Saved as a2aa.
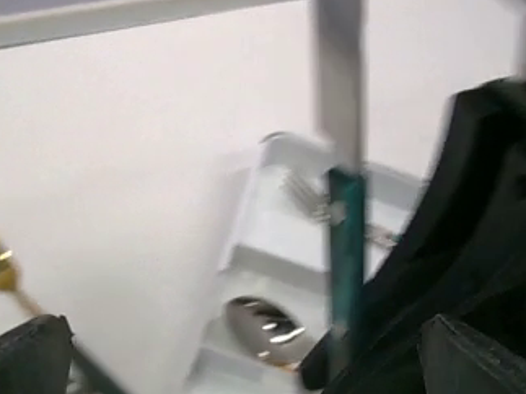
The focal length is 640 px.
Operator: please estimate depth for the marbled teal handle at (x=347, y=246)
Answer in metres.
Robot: around 0.208 m
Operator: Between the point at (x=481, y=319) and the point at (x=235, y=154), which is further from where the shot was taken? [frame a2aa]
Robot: the point at (x=235, y=154)
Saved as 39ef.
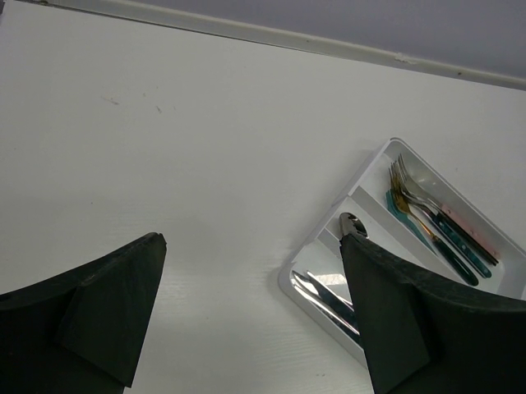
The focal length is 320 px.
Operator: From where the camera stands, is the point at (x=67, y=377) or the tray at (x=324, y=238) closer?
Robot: the point at (x=67, y=377)
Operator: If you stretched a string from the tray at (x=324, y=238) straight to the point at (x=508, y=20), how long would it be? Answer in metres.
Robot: around 0.481 m
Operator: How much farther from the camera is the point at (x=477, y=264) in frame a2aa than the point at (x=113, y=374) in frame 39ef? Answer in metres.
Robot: 0.093 m
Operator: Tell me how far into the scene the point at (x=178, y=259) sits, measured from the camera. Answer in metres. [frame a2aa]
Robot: around 0.462 m
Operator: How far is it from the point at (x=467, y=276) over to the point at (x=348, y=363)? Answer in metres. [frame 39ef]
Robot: around 0.215 m
